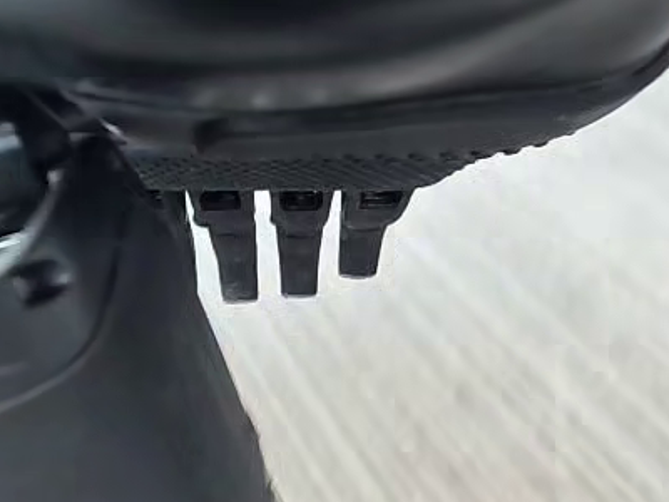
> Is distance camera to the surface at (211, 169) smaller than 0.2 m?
yes
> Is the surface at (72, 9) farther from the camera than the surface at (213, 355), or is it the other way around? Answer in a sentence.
The surface at (213, 355) is the farther one.
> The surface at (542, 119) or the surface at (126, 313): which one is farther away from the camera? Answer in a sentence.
The surface at (542, 119) is more distant.
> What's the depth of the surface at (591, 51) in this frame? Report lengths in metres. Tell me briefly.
Somewhere near 0.065 m.
